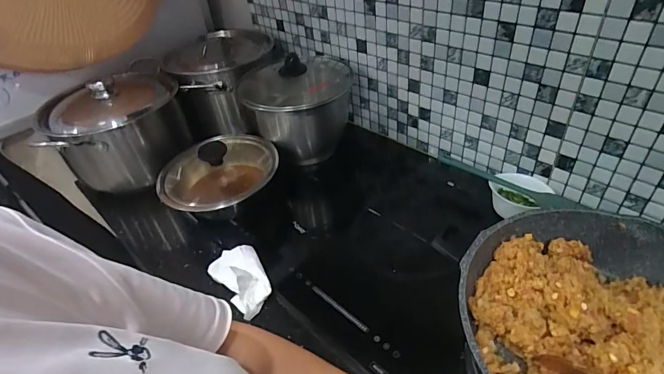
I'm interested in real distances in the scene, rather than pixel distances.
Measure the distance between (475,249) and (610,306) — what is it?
153 mm

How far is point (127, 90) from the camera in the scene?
0.892 metres

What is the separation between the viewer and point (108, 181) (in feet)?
2.854

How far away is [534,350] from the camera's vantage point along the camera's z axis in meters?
0.421

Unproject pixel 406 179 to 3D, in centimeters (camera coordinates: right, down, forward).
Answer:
(19.6, -2.0, 96.9)

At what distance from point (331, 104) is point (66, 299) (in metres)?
0.627

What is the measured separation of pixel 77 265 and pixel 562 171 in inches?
28.60

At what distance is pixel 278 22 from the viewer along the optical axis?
1019 mm

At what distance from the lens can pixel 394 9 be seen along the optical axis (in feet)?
2.443

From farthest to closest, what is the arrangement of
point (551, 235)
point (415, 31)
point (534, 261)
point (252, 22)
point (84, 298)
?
point (252, 22) → point (415, 31) → point (551, 235) → point (534, 261) → point (84, 298)

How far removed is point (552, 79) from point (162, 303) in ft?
2.086

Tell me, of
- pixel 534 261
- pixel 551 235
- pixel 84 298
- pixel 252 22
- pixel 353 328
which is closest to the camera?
pixel 84 298

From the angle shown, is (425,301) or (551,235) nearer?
(551,235)

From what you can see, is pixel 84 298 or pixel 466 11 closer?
pixel 84 298

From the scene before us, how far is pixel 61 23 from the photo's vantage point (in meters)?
0.754

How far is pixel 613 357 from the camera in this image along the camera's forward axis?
380mm

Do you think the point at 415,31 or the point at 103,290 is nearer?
the point at 103,290

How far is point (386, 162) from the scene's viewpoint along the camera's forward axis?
3.296ft

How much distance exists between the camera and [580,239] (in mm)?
526

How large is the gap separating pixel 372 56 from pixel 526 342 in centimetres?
65.1

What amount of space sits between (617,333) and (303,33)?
2.959ft

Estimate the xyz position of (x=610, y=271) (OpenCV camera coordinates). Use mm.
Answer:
(390, 118, 510)

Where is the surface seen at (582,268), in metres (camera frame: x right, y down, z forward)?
(0.325, 0.105, 0.472)
